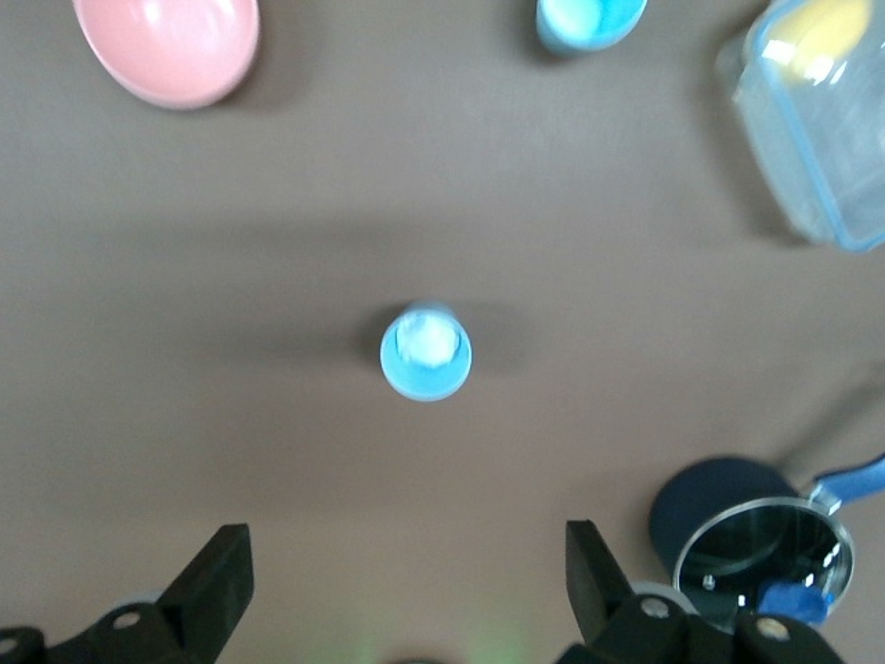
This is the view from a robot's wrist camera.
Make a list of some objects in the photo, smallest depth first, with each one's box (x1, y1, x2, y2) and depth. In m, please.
- yellow object: [763, 0, 873, 83], 0.387 m
- clear plastic container: [734, 0, 885, 252], 0.398 m
- pink bowl: [73, 0, 260, 109], 0.441 m
- small blue cup: [380, 302, 472, 401], 0.501 m

